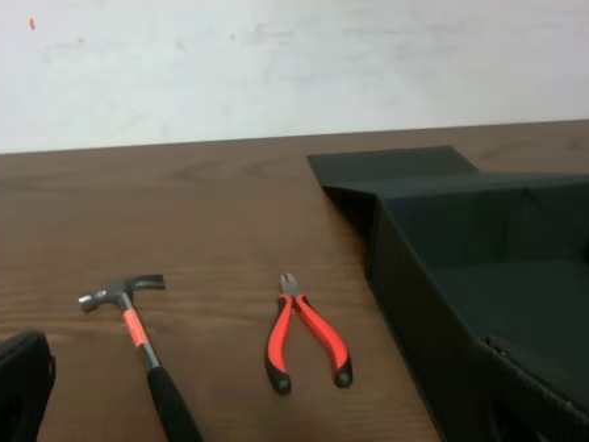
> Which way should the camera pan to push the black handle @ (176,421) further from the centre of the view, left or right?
right
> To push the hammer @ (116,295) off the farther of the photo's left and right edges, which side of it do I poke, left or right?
left
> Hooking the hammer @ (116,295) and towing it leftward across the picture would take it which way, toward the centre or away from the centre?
away from the centre
